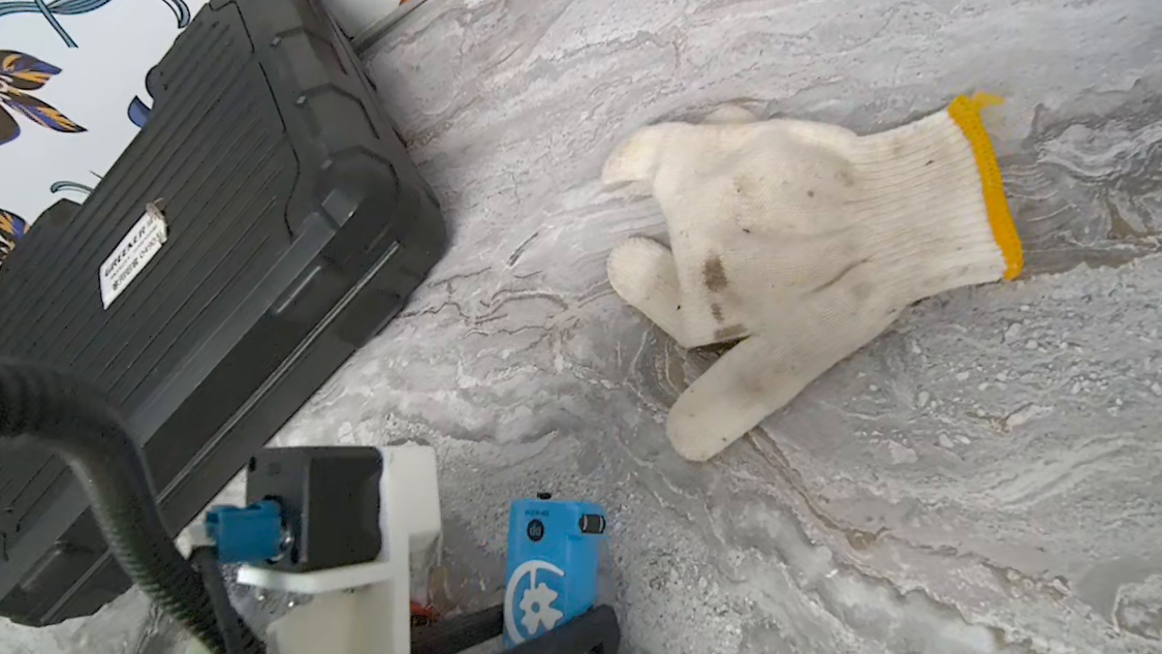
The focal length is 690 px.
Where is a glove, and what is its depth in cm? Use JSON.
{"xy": [822, 225], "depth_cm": 28.3}
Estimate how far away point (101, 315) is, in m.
0.44
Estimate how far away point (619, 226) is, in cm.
35.9
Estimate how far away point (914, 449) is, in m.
0.26
